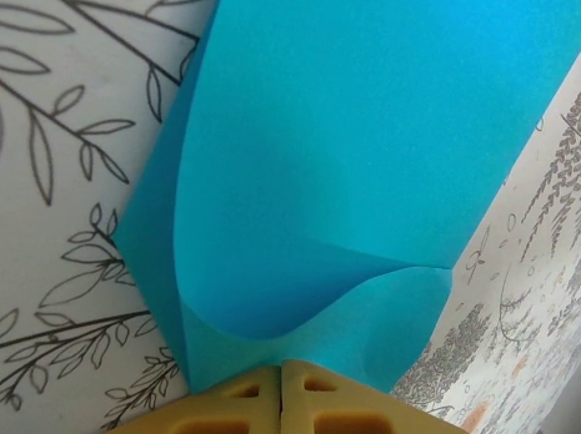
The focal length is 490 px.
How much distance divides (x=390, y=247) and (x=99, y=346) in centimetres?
6.1

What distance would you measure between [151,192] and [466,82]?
0.065 metres

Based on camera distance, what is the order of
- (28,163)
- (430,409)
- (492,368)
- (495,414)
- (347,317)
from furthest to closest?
(495,414) > (492,368) > (430,409) > (347,317) > (28,163)

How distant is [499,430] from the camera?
35.2 cm

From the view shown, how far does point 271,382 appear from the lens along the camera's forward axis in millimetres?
83

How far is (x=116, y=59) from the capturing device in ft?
0.152

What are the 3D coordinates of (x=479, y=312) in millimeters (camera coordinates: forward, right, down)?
(177, 67, 34)

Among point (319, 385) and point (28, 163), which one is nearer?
point (28, 163)

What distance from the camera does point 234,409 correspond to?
7.3 centimetres

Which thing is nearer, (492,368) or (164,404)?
(164,404)

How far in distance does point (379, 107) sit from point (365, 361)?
0.216 ft

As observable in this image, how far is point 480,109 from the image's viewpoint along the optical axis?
101 mm

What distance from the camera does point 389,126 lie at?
0.082m

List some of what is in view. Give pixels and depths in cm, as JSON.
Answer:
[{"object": "curled sheet", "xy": [376, 92], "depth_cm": 7.6}]

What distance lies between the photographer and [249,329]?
0.081m

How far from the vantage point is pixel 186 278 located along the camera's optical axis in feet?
0.218

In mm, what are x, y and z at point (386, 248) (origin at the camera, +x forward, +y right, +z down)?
(101, 19, 6)

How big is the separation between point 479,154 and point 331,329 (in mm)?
51
